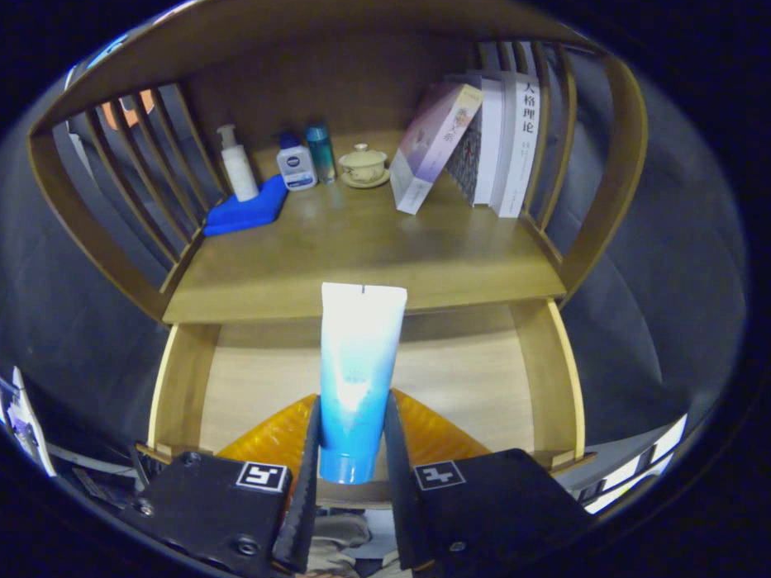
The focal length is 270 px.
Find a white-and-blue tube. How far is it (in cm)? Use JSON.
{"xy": [357, 377], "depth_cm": 11.5}
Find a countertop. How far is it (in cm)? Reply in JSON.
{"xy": [366, 254], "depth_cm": 33.2}
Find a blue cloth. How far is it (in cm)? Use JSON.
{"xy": [246, 210], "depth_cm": 40.6}
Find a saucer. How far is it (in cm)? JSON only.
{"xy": [363, 186], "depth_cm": 42.7}
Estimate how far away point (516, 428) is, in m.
0.257
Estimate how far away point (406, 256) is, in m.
0.322
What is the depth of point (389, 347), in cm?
11.6
